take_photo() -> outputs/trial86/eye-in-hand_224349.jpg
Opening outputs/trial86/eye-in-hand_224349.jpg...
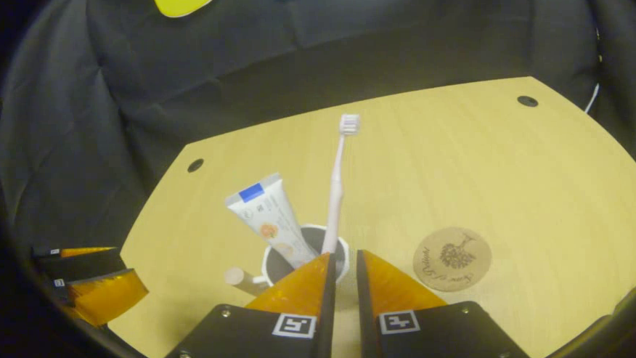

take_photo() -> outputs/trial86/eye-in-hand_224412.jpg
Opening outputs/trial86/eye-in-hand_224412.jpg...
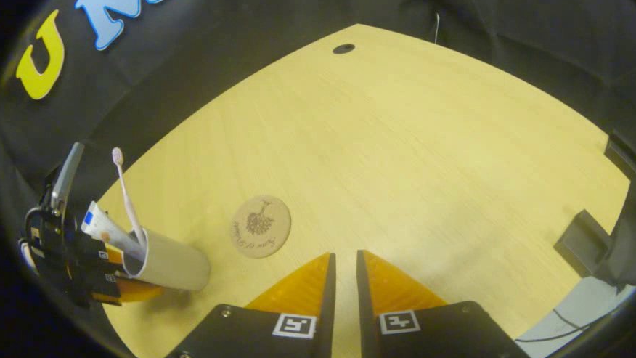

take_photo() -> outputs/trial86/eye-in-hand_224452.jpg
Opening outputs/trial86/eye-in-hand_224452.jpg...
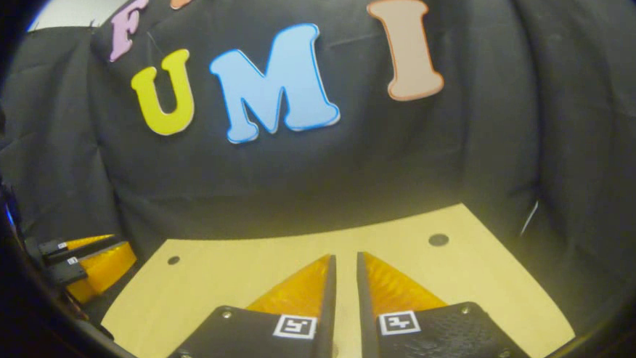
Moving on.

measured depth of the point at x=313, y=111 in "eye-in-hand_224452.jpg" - 55 centimeters
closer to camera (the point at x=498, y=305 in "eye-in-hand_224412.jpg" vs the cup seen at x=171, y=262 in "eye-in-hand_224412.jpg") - The point at x=498, y=305 in "eye-in-hand_224412.jpg"
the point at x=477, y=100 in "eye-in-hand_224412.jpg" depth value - 26 centimeters
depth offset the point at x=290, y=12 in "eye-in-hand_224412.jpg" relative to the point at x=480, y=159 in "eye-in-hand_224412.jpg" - 24 centimeters
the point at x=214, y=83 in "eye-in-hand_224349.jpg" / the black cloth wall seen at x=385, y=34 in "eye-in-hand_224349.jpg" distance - 48 centimeters
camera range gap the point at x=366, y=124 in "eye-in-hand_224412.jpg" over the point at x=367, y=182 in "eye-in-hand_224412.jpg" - 5 centimeters
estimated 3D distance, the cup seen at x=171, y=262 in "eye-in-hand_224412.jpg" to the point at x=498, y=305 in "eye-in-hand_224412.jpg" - 32 centimeters
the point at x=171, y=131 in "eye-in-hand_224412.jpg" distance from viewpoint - 58 centimeters
